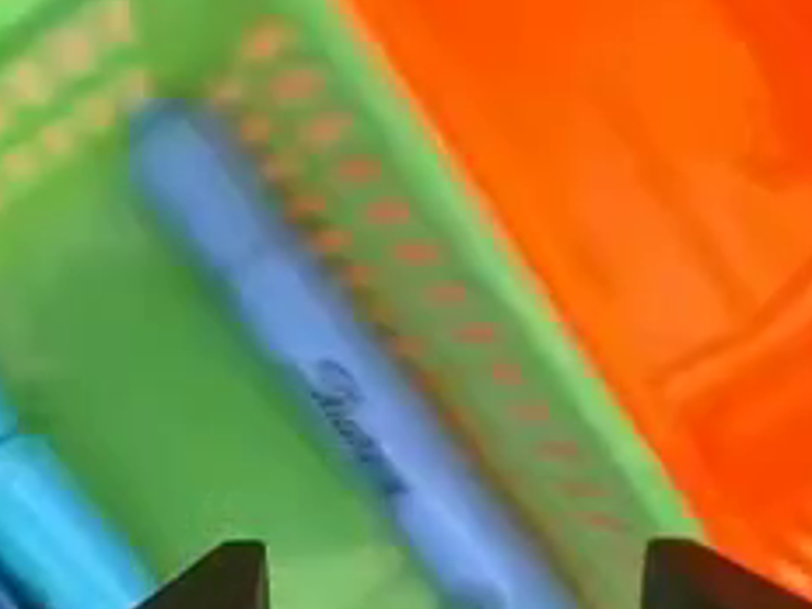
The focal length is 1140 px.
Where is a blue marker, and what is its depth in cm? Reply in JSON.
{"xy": [379, 425], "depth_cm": 18.1}
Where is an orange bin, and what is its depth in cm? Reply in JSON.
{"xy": [810, 12], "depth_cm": 20.9}
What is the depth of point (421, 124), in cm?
14.0
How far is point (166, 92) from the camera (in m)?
0.173
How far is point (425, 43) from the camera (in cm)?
18.8
